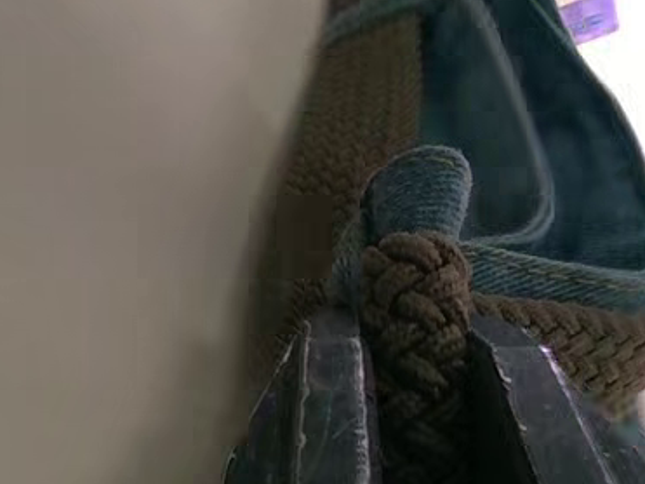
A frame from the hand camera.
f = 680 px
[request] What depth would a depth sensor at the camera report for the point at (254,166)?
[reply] Around 16.2 cm
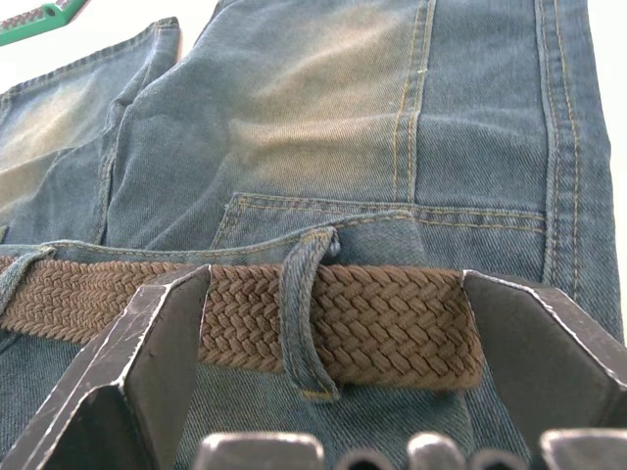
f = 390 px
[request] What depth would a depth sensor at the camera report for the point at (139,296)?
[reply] Around 7.5 cm
